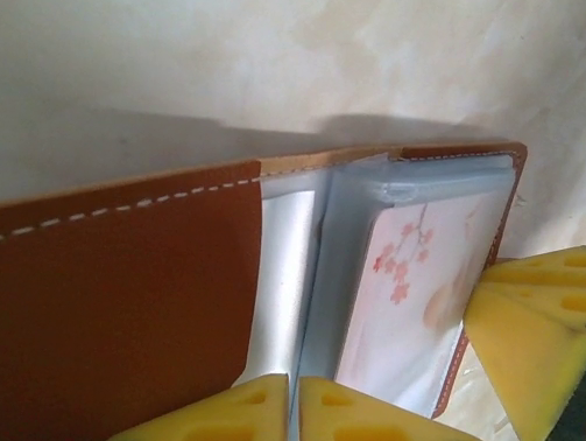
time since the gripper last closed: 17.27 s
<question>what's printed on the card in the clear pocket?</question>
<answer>it has a branch of pink blossoms on a pale background.</answer>
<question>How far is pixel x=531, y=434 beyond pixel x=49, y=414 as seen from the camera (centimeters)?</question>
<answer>It's 5.1 cm deeper.</answer>
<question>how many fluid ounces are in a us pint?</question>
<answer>there are 16 us fluid ounces in a us pint.</answer>
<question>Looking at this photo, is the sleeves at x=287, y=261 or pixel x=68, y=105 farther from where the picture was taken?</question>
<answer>The farther one is the sleeves at x=287, y=261.</answer>
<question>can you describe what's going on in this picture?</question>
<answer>a brown leather-look card holder is standing open on a pale, marbled surface, with clear plastic pockets inside. one pocket holds a light card with a floral design. yellow gripper fingers with cutouts show along the bottom and at the right.</answer>
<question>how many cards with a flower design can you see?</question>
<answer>there's just one card with a flower design in view.</answer>
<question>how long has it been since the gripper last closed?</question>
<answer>it's been 17.27 seconds since the gripper last closed.</answer>
